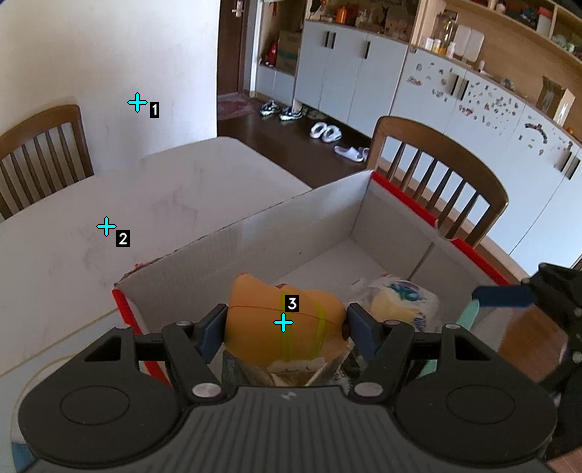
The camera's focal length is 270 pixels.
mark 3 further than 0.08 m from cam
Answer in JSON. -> {"value": true}
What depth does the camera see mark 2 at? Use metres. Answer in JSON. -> {"value_m": 0.331}
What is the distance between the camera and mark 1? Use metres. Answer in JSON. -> {"value_m": 0.883}
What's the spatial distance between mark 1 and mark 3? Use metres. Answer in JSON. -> {"value_m": 1.134}
